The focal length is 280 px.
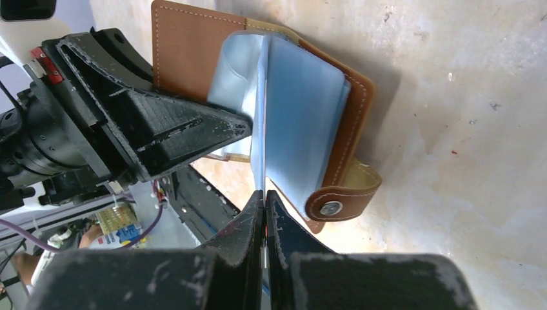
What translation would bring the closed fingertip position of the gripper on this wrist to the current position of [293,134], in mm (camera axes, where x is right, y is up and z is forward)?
(14, 32, 2)

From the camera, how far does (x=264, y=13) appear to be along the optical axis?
0.175 metres

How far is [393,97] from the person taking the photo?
0.413 ft

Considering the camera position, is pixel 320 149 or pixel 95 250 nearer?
pixel 95 250

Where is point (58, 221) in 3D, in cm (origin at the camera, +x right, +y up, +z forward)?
(-52.0, -15.5, 66.6)

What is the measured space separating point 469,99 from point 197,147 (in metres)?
0.144

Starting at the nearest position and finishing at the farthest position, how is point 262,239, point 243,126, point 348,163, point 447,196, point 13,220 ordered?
1. point 262,239
2. point 447,196
3. point 348,163
4. point 243,126
5. point 13,220

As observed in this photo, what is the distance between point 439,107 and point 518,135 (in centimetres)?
2.7

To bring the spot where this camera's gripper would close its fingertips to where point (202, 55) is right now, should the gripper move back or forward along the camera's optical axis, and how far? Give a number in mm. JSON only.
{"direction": "forward", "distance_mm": 20}

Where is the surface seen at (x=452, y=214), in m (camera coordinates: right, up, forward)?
(0.078, -0.025, 0.121)

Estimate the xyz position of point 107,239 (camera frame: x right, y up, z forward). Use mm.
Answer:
(-441, -220, 733)

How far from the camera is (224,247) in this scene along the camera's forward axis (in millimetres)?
76

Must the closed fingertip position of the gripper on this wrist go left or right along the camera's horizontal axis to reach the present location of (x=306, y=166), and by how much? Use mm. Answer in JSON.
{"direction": "right", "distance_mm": 22}

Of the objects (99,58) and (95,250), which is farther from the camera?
(99,58)

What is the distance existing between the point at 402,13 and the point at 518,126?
2.37 inches

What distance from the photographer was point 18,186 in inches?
8.70

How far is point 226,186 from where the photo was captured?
0.296 meters

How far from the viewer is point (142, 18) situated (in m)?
0.341

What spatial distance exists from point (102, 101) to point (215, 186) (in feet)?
0.550

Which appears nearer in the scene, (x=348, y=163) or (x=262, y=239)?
(x=262, y=239)

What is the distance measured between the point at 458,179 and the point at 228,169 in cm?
20.6

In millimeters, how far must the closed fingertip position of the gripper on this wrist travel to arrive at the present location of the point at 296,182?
19

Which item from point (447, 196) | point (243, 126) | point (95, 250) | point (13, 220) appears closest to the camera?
point (95, 250)

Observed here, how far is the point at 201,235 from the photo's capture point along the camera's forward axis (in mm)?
385

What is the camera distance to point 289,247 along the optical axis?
3.02 inches

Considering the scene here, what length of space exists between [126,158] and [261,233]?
0.134 metres

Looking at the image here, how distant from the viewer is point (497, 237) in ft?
0.361
